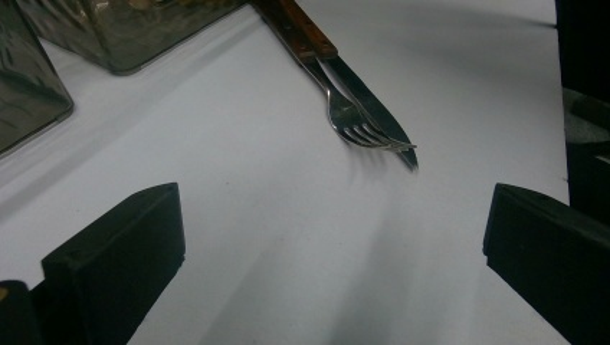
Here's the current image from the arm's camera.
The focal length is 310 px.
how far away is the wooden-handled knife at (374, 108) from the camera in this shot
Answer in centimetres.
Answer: 19.5 centimeters.
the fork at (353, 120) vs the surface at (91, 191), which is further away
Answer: The fork at (353, 120).
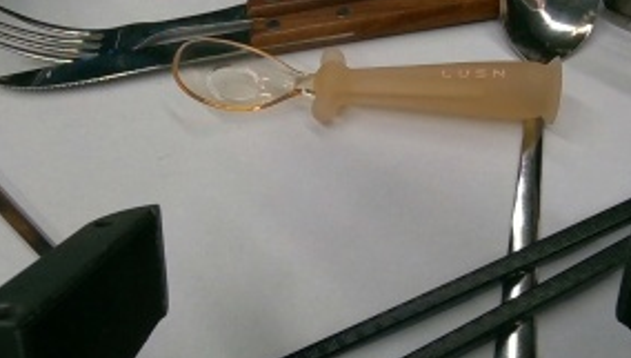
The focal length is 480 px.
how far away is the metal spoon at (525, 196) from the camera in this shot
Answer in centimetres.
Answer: 13.8 centimeters.
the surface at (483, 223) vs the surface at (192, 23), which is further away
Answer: The surface at (192, 23).
